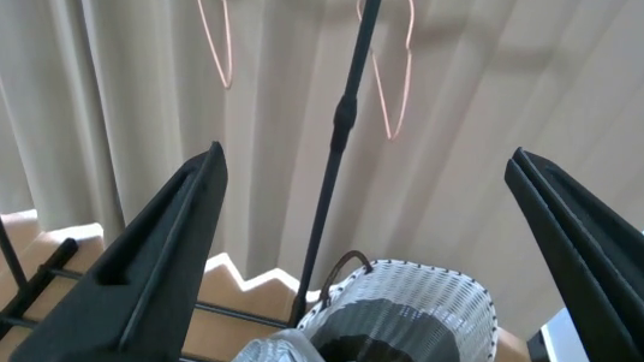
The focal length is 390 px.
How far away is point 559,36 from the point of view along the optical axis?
738 millimetres

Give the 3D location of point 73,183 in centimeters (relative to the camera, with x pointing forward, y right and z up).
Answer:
(105.1, -64.9, -0.6)

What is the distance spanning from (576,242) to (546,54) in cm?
77.8

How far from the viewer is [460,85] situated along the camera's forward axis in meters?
0.81

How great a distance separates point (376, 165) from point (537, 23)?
0.45 m

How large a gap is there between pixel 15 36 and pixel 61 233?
0.65 m

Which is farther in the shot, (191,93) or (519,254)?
(519,254)

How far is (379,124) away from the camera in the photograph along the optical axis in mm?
877

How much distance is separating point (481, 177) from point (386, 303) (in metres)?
0.40

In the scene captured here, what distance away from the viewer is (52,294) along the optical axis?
1.08 meters

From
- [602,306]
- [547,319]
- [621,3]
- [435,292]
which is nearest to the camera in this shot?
[602,306]

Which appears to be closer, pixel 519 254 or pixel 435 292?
pixel 435 292

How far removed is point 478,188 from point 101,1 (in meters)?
0.93

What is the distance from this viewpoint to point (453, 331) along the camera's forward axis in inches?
35.32

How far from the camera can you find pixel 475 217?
1.08 meters

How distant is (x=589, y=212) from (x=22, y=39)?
978 millimetres

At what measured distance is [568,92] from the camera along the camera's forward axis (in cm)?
81.2

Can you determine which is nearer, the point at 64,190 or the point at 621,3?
the point at 621,3

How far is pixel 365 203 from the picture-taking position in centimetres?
104.3

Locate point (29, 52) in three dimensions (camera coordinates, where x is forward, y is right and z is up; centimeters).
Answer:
(80.2, -58.4, 25.7)

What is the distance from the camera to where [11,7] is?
0.74 m

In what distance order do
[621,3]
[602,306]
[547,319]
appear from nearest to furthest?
[602,306] < [621,3] < [547,319]

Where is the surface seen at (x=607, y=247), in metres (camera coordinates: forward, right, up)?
(0.123, 0.094, -0.022)
